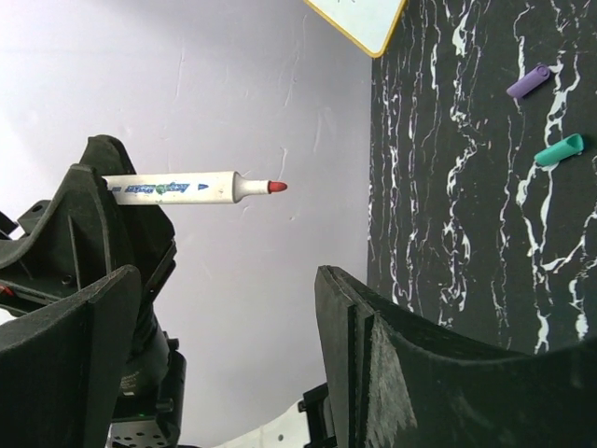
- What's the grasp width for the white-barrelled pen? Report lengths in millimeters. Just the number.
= 12
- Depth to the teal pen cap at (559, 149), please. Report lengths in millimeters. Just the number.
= 279
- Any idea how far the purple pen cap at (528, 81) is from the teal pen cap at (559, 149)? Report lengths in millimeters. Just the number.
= 67
